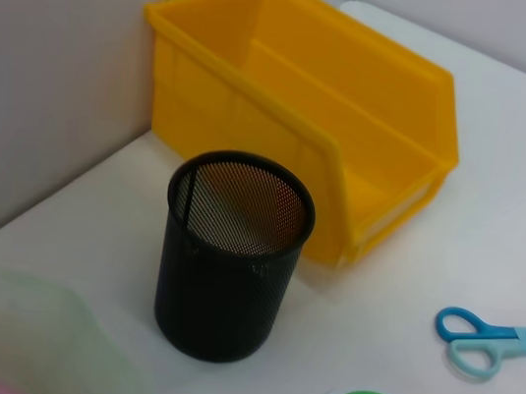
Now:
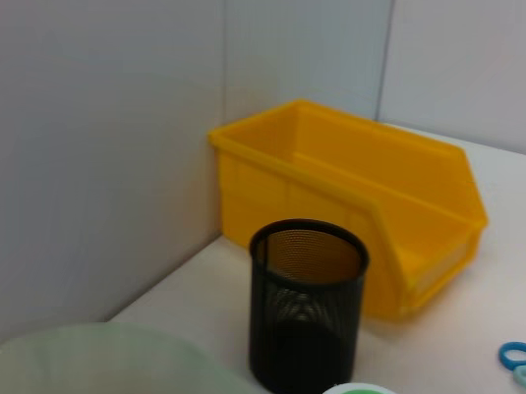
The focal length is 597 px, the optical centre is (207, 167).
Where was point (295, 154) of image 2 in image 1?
[253, 41]
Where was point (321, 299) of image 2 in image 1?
[246, 270]
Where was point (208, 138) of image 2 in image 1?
[144, 14]
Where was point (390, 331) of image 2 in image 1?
[323, 277]
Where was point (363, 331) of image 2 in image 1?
[292, 274]
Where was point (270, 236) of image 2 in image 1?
[200, 168]
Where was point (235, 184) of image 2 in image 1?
[172, 77]
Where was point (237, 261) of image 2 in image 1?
[164, 167]
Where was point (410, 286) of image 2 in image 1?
[356, 243]
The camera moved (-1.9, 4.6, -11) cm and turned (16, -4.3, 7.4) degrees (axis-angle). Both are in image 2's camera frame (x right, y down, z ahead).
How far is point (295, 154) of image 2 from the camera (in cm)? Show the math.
Match in image 1: (253, 41)
Lens distortion: small
With the camera's turn undone = (253, 41) rotated by (-16, 4.3, -7.4) degrees = (291, 201)
Parallax in y = 201 - 154 = 47 px
Pixels from centre = 201 - 167 = 34 px
Depth = (focal length * move down - pixels from centre * move ahead) / parallax = (597 * 4.6 - 34 * (-11)) / 47 = (2746.2 - (-374)) / 47 = 3120.2 / 47 = 66.4 cm
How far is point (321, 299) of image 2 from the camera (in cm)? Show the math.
Match in image 1: (246, 270)
Lens distortion: small
With the camera's turn undone = (246, 270) rotated by (-16, 4.3, -7.4) degrees = (323, 447)
Parallax in y = 447 - 299 = 148 px
Pixels from centre = 447 - 167 = 280 px
Depth = (focal length * move down - pixels from centre * move ahead) / parallax = (597 * 4.6 - 280 * (-11)) / 148 = (2746.2 - (-3080)) / 148 = 5826.2 / 148 = 39.4 cm
